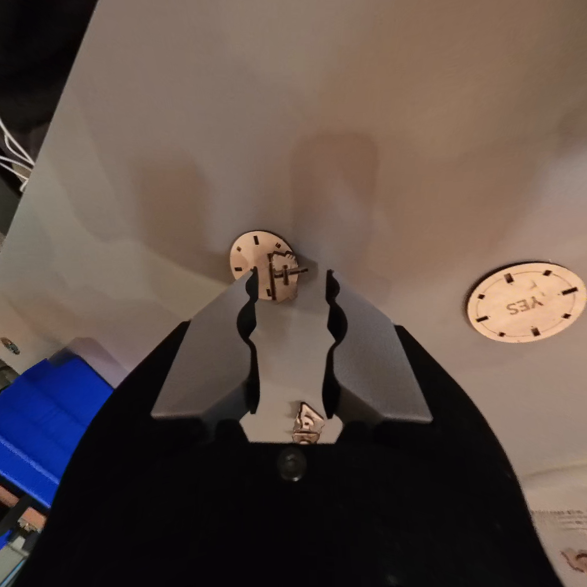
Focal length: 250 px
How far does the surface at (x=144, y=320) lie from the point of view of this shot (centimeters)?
25.8

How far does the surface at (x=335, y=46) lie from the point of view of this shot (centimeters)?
11.6

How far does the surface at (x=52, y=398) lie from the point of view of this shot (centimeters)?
29.5

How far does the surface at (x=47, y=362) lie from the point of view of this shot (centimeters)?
30.8

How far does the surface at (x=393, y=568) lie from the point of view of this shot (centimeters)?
3.8

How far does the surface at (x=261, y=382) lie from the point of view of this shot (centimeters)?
25.1

